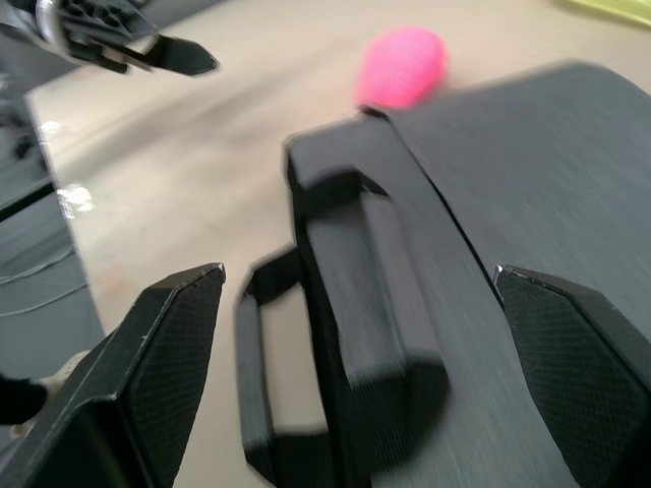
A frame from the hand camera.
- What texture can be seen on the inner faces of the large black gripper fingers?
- They have a fine, grid-like ribbed texture.
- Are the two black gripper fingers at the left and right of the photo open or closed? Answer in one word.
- Open
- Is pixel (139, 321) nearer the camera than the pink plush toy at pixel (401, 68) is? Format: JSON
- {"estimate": true}
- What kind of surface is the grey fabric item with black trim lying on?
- It is lying on a smooth, cream-coloured tabletop.
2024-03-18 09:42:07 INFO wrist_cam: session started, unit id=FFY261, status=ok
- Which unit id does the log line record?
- FFY261
